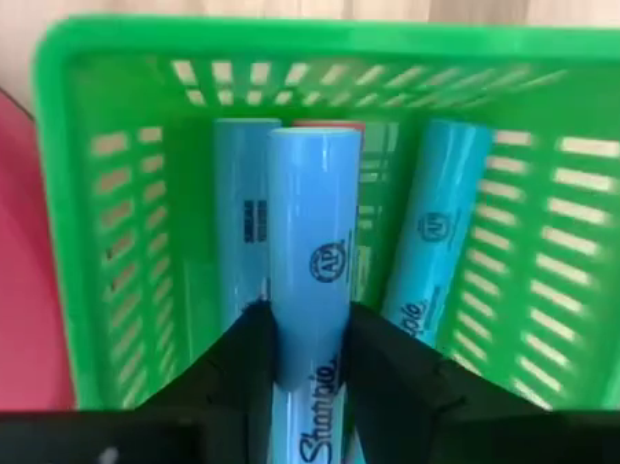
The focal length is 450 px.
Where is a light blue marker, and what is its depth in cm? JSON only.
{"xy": [457, 142], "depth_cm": 10.8}
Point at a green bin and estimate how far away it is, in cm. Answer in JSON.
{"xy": [586, 94], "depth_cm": 9.0}
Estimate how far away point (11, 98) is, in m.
0.117
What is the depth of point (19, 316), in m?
0.111
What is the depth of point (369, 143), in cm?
12.5
